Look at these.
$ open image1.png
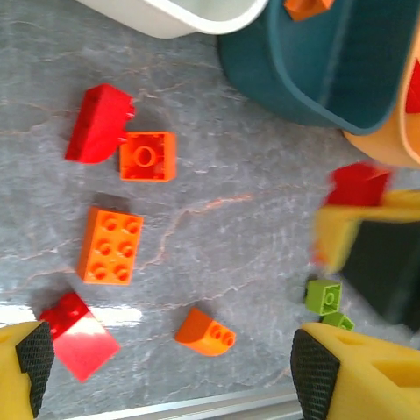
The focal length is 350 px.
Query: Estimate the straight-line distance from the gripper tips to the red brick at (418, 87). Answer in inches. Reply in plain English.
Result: Around 17.3 inches to the red brick at (418, 87).
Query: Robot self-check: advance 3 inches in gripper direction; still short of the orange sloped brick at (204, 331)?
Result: Yes.
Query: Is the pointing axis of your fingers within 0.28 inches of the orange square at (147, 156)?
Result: No.
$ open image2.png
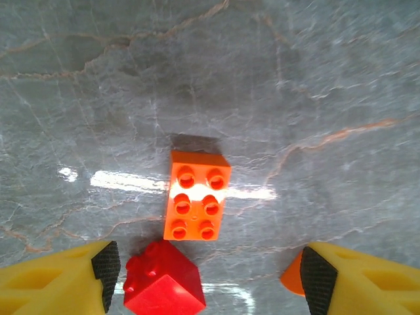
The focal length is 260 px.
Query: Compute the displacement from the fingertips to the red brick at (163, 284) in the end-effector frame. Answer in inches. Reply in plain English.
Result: 1.0 inches left, 2.1 inches down and 1.1 inches forward, relative to the hand.
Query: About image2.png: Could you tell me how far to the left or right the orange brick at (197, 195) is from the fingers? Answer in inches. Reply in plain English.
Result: Close to 0.3 inches left.
